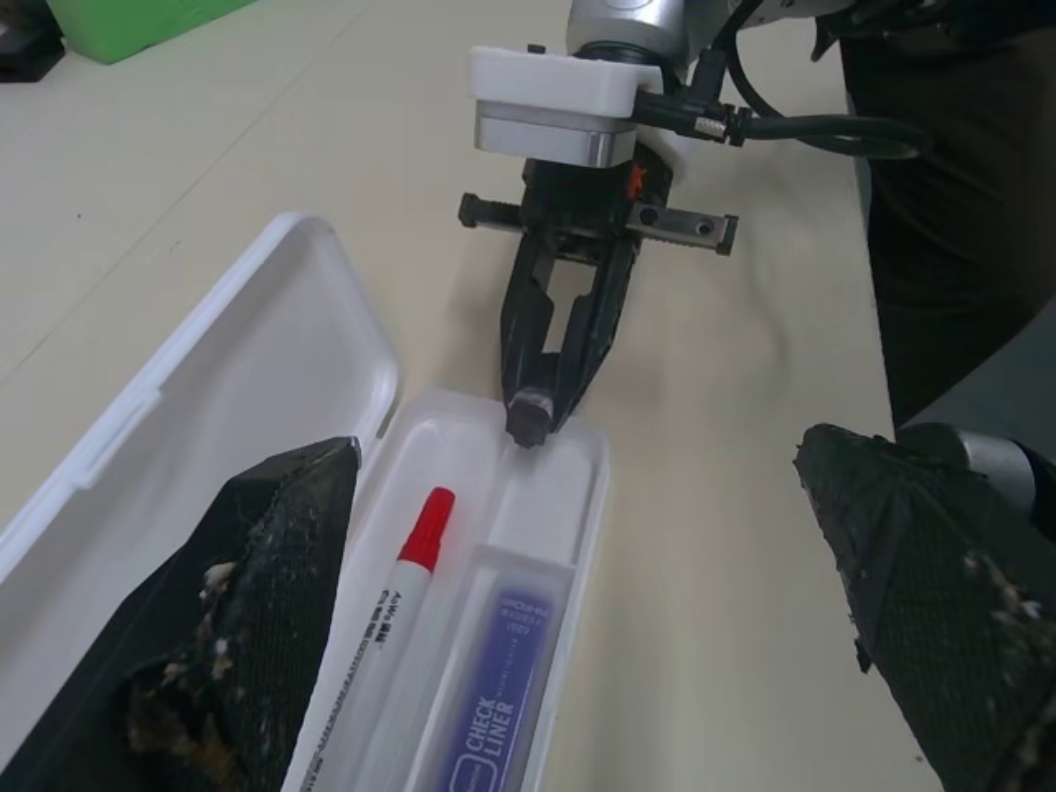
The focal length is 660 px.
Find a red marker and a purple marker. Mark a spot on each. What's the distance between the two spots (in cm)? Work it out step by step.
Red marker: pixel (360, 700), depth ≈ 22.9 cm
Purple marker: pixel (485, 758), depth ≈ 20.2 cm
Difference across the image ≈ 4.6 cm
Depth difference = 22.9 - 20.2 = 2.7 cm
Distance = sqrt(difference across the image^2 + depth difference^2) = sqrt(4.6^2 + 2.7^2) = 5.3 cm
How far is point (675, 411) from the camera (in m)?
0.31
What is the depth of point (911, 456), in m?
0.09
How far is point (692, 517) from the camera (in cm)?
27.2
